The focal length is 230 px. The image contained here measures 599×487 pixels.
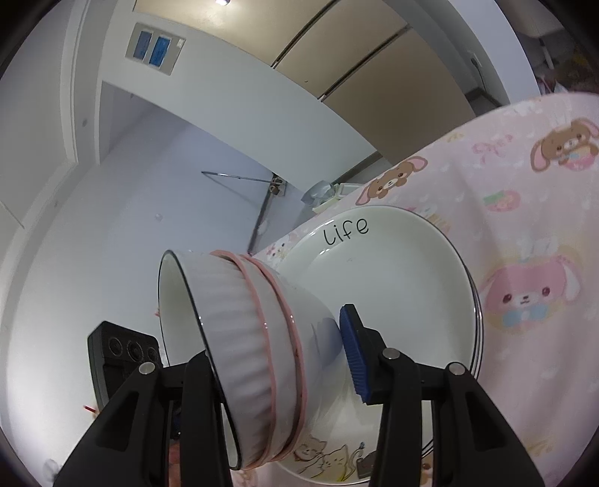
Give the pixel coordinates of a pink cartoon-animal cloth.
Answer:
(524,225)

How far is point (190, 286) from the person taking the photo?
73 mm

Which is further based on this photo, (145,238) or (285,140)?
(145,238)

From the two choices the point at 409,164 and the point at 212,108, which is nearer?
the point at 409,164

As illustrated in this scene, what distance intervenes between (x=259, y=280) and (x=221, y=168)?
3.326 meters

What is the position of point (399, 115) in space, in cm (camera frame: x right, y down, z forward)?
(43.0, -57.6, 79.0)

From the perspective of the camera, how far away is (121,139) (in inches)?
83.60

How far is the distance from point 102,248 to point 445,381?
2772 millimetres

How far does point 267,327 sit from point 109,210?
286.1cm

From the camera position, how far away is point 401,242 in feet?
0.533

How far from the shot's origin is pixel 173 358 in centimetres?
13.2

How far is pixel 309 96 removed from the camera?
1.259m

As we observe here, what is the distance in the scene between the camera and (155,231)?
7.386 feet

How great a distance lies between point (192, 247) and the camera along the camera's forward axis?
2.492 m

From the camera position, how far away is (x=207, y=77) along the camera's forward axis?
1.160m

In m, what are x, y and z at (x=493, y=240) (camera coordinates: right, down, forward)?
(0.133, -0.007, 0.114)

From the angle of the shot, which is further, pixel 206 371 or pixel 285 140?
pixel 285 140

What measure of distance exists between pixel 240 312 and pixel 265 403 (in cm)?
3.5
